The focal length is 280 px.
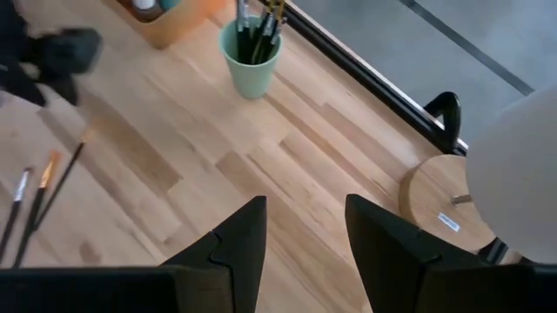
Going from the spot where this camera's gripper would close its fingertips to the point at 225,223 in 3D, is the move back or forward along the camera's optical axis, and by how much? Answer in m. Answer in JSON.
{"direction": "back", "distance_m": 0.031}

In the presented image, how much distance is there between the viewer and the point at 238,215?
8.5cm

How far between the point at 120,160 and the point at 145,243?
0.128 m

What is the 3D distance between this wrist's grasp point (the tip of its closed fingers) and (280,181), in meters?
0.316

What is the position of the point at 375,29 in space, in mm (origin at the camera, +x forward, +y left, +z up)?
(1624, -537, 737)

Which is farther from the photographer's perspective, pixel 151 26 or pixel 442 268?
pixel 151 26

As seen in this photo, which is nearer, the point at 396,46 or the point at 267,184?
the point at 267,184

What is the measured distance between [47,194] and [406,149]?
1.760 ft

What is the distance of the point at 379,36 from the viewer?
5.299ft

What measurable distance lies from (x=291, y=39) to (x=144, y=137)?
0.984 feet

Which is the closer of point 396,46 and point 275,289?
point 275,289

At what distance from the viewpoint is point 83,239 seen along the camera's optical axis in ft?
1.215

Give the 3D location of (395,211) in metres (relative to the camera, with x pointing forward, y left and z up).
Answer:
(0.428, -0.172, -0.084)

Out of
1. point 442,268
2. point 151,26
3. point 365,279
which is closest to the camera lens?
point 442,268

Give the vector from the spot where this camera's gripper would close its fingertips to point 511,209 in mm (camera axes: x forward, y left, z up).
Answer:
(127, -183, -26)

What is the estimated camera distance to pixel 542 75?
166.4 centimetres

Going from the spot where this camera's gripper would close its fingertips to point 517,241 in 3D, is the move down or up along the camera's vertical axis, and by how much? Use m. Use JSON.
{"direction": "down", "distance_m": 0.055}

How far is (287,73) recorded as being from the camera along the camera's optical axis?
483mm

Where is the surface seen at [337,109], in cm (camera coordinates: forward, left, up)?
(47.2, -9.1, 8.0)

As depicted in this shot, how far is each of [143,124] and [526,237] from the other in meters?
0.476

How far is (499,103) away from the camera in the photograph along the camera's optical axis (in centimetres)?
157.4

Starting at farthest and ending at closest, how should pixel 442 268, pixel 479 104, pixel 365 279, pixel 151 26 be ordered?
pixel 479 104 → pixel 151 26 → pixel 365 279 → pixel 442 268

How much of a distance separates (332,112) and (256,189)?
18.0cm

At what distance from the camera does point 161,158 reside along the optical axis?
416 mm

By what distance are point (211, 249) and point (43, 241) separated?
0.433 meters

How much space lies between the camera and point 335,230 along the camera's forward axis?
409 mm

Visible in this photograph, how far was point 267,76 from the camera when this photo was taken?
40.6 centimetres
